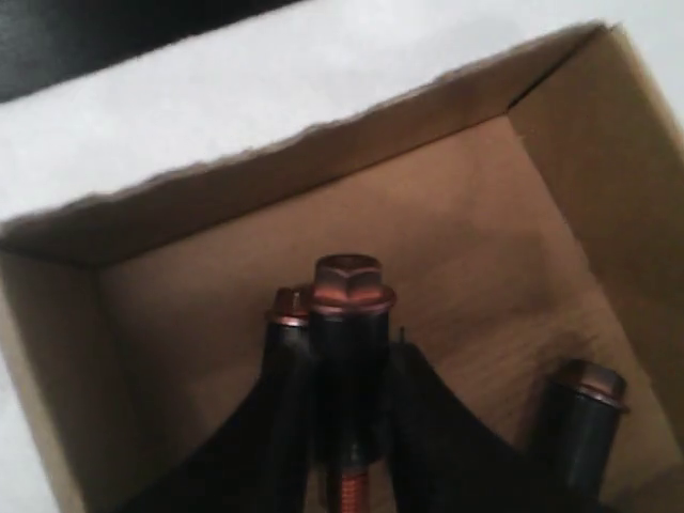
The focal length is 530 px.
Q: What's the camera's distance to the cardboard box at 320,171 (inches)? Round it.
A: 6
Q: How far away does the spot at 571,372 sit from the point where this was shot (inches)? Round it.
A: 6
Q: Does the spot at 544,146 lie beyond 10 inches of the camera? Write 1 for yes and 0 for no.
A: 0
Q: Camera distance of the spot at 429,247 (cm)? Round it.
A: 16
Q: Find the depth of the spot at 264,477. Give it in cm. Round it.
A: 7
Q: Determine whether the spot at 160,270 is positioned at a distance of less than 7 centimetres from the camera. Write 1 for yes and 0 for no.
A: 0
